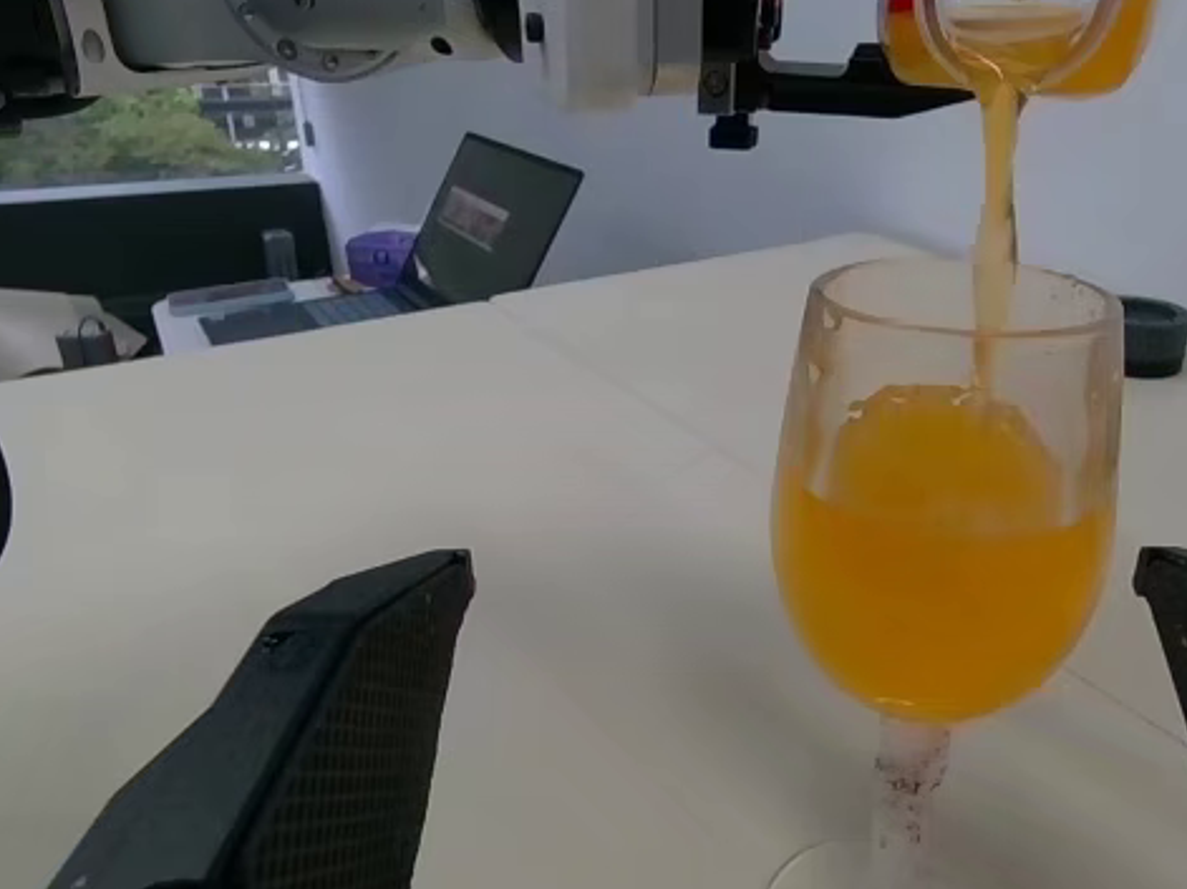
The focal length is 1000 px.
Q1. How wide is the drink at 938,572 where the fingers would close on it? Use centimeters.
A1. 6.5 centimeters

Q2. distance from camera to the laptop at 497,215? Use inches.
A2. 46.6 inches

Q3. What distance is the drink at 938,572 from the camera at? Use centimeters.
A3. 18.7 centimeters

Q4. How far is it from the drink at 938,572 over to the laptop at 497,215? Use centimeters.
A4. 109.3 centimeters

